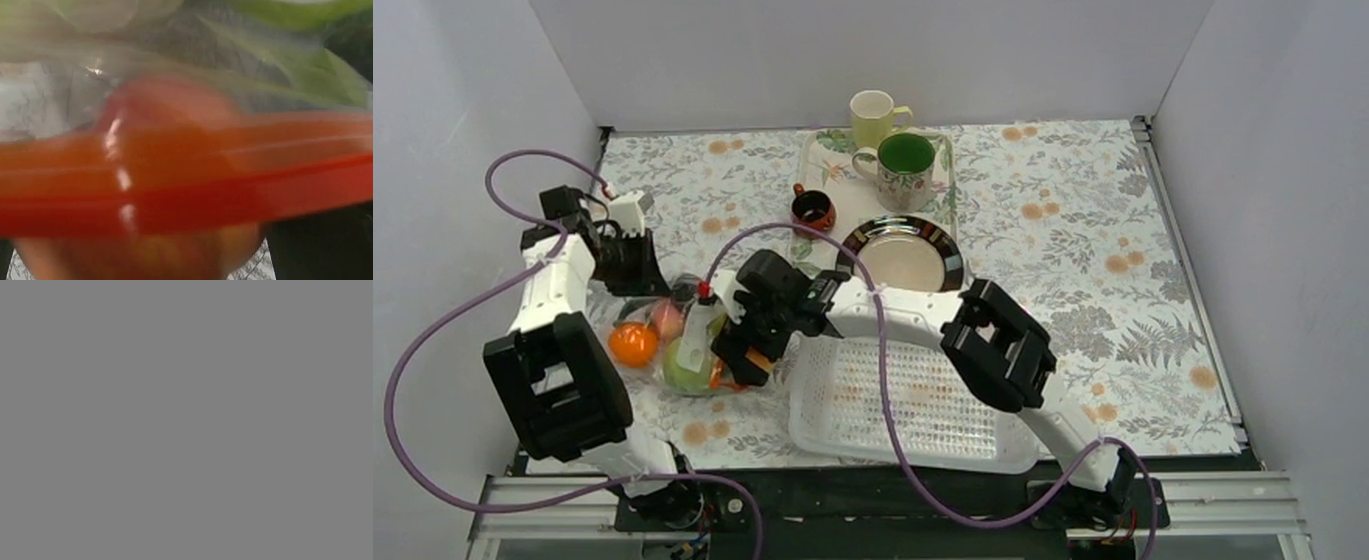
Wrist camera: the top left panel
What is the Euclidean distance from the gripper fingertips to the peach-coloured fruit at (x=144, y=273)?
My estimate: 58 mm.

